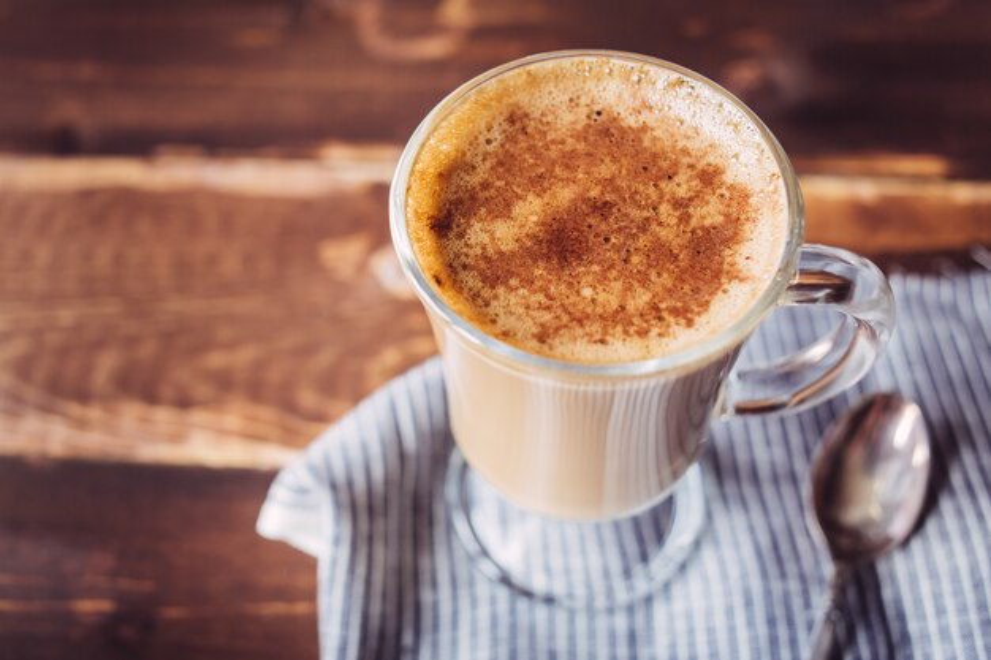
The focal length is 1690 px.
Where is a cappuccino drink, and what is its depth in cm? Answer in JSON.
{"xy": [592, 271], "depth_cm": 34.4}
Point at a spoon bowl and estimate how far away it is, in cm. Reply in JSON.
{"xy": [871, 478], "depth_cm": 40.5}
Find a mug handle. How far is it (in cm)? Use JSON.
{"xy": [830, 350], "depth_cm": 37.7}
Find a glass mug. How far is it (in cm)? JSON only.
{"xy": [618, 426], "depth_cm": 35.0}
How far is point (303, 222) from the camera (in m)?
0.464
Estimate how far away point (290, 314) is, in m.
0.447
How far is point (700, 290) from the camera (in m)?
0.342
